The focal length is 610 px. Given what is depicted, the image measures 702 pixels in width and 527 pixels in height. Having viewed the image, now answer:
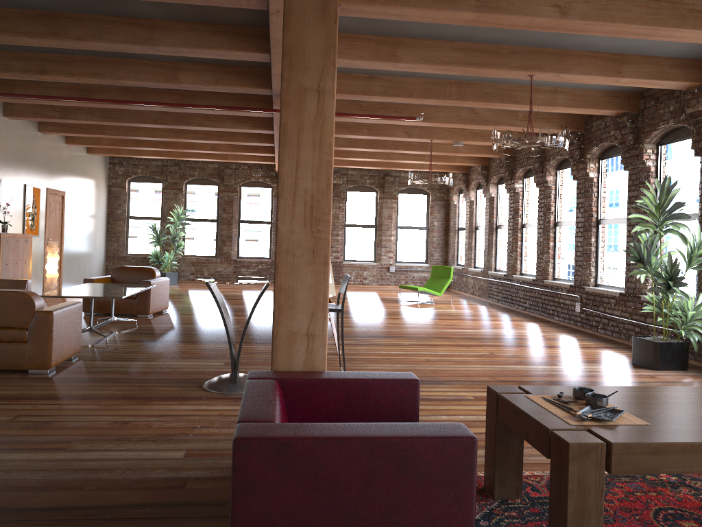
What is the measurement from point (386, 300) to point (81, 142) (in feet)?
24.1

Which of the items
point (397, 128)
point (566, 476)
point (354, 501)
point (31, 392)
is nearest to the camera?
point (354, 501)

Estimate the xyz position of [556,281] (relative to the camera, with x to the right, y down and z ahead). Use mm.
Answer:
(3571, 804, 10564)

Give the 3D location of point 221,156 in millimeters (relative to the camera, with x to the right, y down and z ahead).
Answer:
(-3124, -1915, 14683)

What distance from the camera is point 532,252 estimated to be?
1189 cm

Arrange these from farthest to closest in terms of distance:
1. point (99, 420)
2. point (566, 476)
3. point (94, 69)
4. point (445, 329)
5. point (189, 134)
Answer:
point (189, 134) > point (445, 329) > point (94, 69) > point (99, 420) > point (566, 476)

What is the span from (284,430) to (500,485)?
141 centimetres

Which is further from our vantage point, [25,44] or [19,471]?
[25,44]

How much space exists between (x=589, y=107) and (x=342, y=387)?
6465 mm

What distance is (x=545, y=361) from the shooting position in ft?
22.4

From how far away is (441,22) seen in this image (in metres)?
5.07

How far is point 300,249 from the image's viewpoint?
3199mm

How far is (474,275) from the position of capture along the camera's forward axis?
585 inches

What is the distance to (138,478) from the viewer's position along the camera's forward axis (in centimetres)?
317

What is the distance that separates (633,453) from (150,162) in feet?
51.4

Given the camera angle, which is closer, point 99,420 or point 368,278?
point 99,420

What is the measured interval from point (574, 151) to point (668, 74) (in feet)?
9.97

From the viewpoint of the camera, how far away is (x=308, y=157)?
10.5ft

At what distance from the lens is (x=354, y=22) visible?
588 cm

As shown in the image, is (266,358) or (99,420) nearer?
(99,420)

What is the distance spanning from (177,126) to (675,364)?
8.17 metres

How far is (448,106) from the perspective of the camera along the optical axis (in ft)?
30.6

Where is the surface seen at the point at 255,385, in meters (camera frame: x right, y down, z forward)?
(-0.44, 0.69, 2.79)
